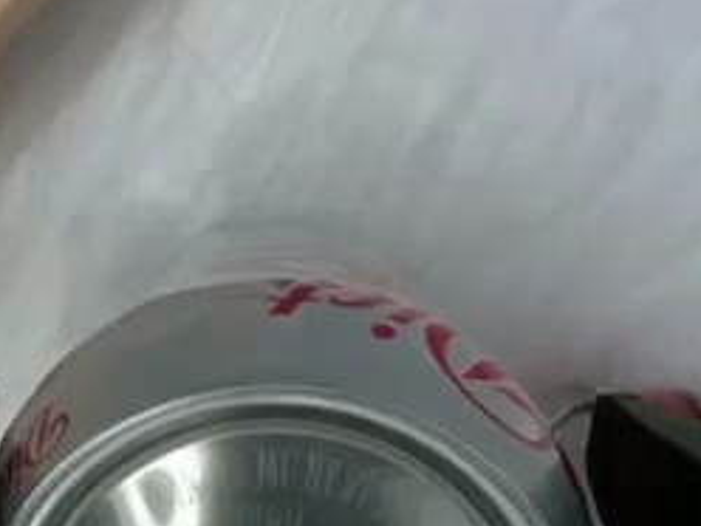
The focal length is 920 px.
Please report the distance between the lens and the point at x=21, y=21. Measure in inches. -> 6 inches, roughly.
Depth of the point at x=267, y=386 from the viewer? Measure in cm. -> About 8 centimeters.
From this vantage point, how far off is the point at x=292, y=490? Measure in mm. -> 79 millimeters or so.
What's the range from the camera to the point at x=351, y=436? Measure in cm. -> About 8 centimeters.
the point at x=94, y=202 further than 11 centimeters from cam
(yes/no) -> Yes
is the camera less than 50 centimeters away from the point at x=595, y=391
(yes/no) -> Yes
